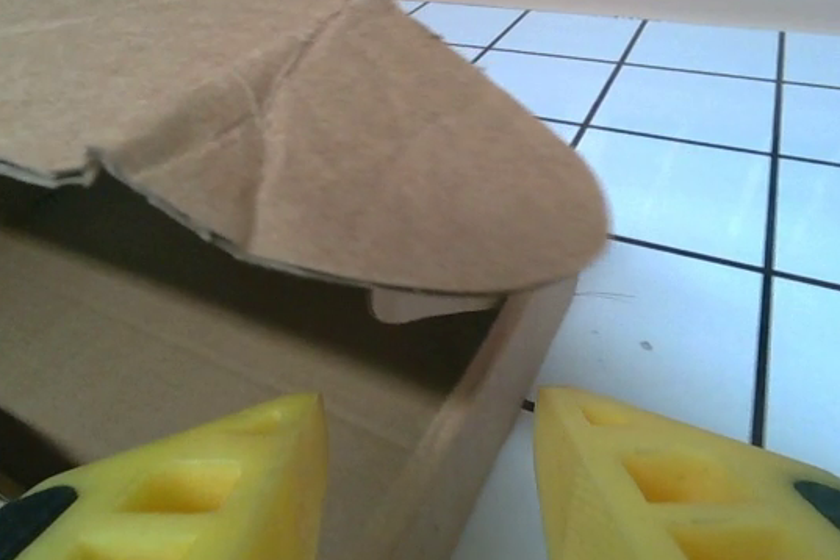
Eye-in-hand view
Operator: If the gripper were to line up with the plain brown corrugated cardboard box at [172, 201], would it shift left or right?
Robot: left
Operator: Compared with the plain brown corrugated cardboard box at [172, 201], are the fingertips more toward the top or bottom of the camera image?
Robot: bottom
